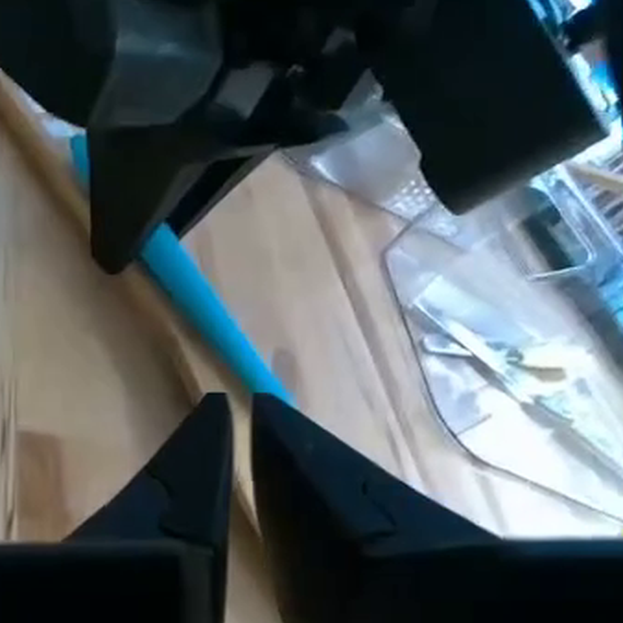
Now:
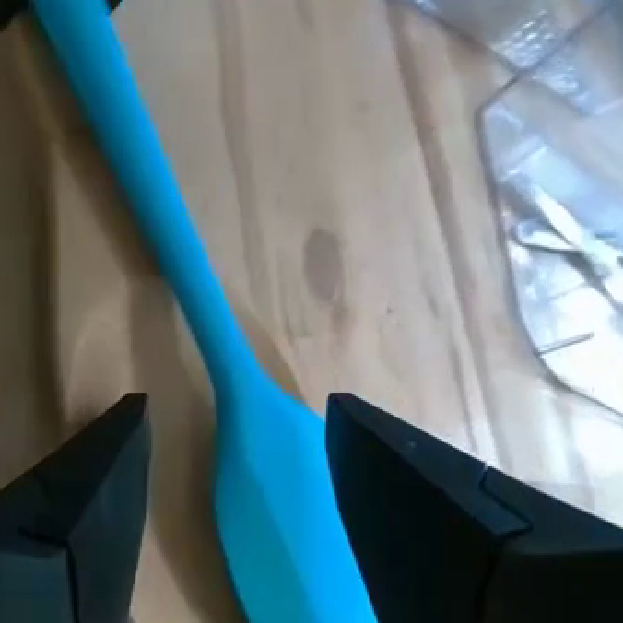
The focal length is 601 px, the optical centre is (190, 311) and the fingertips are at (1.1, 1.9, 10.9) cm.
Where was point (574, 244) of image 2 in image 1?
[470, 350]
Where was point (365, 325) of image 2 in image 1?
[322, 416]
